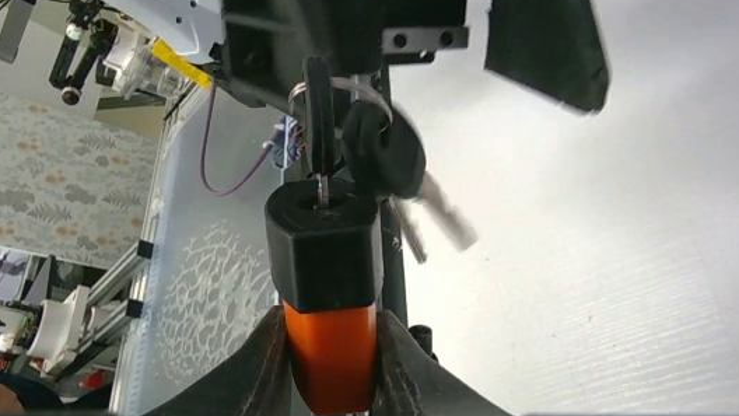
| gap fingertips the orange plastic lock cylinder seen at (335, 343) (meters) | 0.03 |
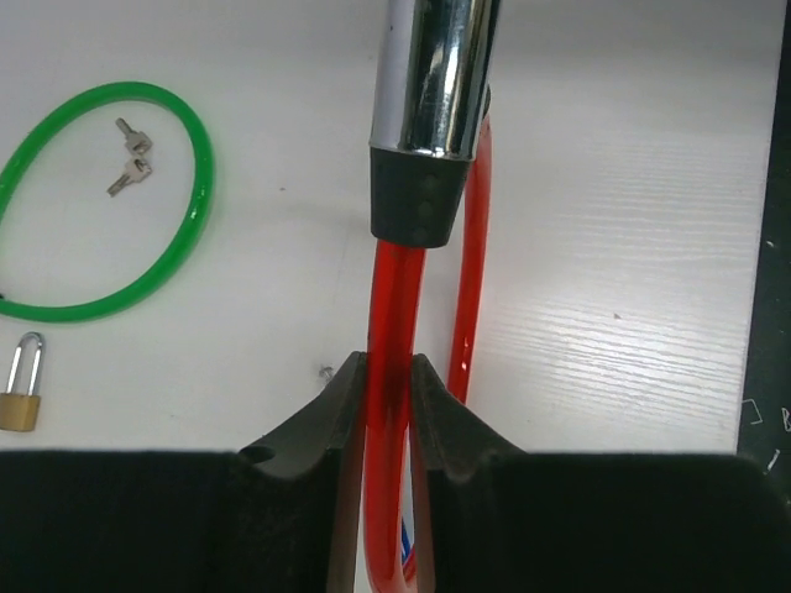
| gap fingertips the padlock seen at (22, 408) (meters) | 0.34 |
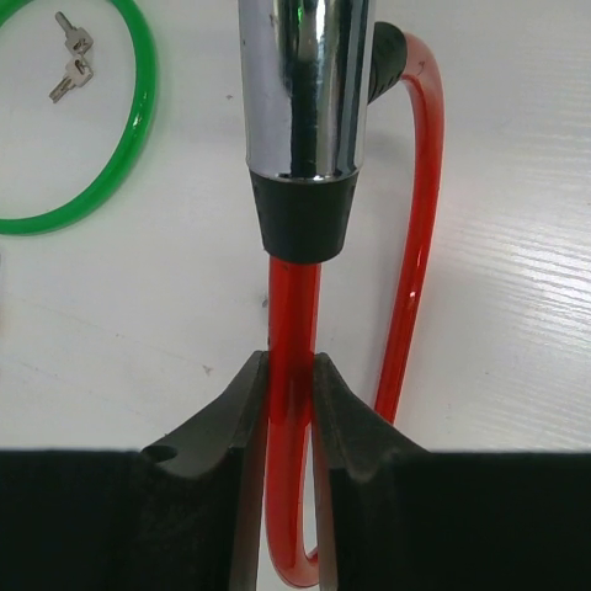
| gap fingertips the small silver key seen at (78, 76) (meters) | 0.30 |
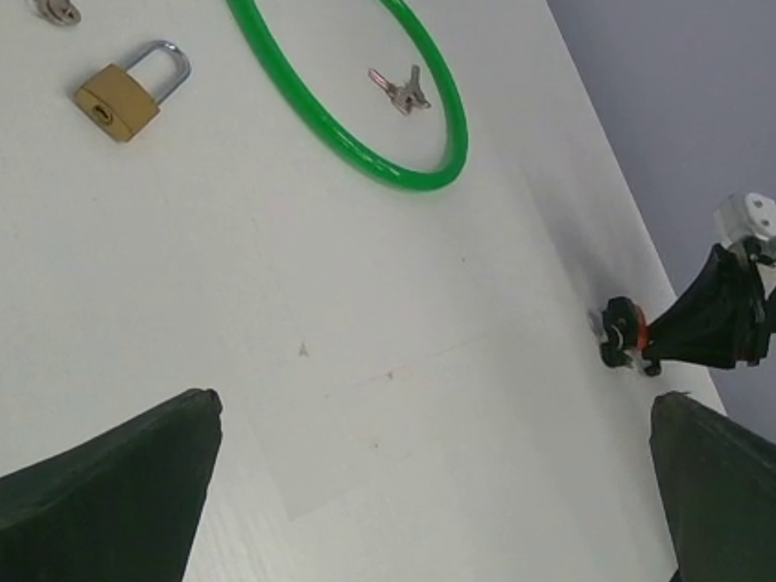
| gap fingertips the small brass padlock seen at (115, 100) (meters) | 0.26 |
